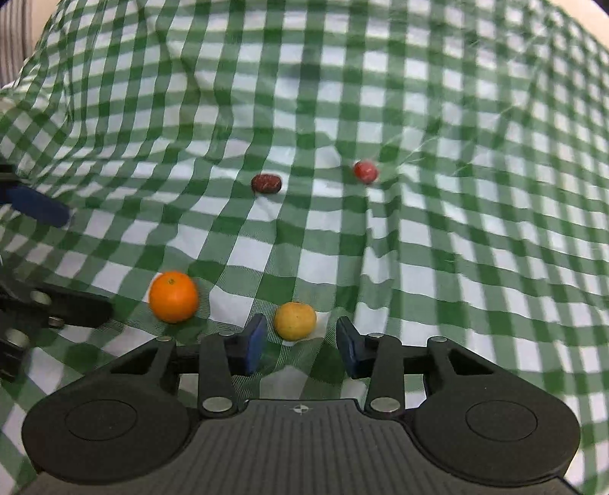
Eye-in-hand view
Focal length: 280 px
Would you say the spot at (244, 48) is behind the spot at (538, 299), depth-wise, from the camera's view? (Y/N)
=> Y
What's the distance to the spot at (287, 283) from the camera position? Tell me briefly.
=> 220 mm.
Along the viewing direction, how far away is the spot at (70, 195)? Tell me briefly.
=> It's 276 mm away.
Can you tell how far the spot at (198, 189) is from the camera? Tell me briefly.
=> Somewhere near 300 mm.
